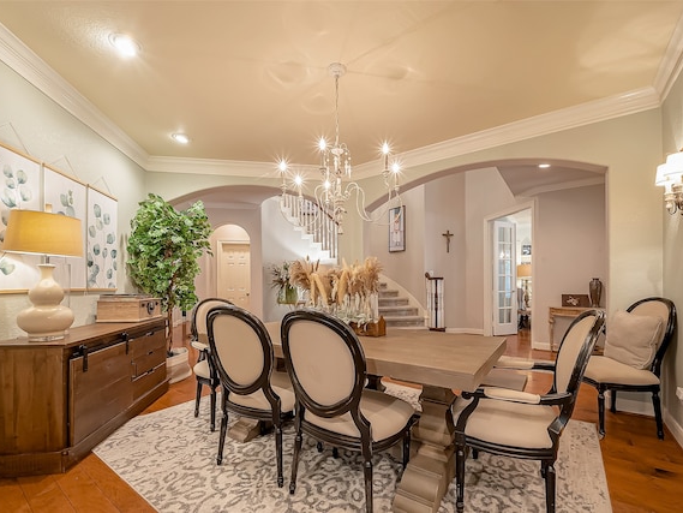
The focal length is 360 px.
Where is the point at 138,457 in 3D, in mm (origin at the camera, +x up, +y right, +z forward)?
(-1320, -1339, 2300)

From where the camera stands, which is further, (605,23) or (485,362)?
(605,23)

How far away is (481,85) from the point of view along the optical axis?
2813mm

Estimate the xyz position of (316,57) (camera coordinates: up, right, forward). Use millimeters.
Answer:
(1333, -172, 2374)

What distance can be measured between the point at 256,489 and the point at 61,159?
2817 mm

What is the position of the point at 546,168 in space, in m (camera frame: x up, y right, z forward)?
(1.15, 2.68, 4.75)

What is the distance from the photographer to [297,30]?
2119 millimetres

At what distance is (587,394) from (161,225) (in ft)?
15.5

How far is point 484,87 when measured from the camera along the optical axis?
283 centimetres

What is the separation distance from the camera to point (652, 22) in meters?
2.16

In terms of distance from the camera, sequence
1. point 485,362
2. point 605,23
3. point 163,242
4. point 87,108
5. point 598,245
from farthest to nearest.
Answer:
point 598,245 → point 163,242 → point 87,108 → point 605,23 → point 485,362

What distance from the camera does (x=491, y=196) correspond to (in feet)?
22.6

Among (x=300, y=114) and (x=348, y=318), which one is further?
(x=300, y=114)

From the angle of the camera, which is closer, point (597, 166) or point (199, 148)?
point (597, 166)

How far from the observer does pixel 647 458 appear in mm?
2336

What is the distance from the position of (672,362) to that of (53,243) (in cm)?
430

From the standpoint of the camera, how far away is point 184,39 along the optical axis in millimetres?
2173

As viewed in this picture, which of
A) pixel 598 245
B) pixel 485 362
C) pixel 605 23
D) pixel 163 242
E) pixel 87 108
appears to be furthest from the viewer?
pixel 598 245

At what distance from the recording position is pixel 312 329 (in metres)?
1.68

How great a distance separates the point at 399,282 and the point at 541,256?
2.77 m

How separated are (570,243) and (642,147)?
2.81 m

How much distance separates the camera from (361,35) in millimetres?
2173

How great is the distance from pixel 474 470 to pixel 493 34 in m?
2.65
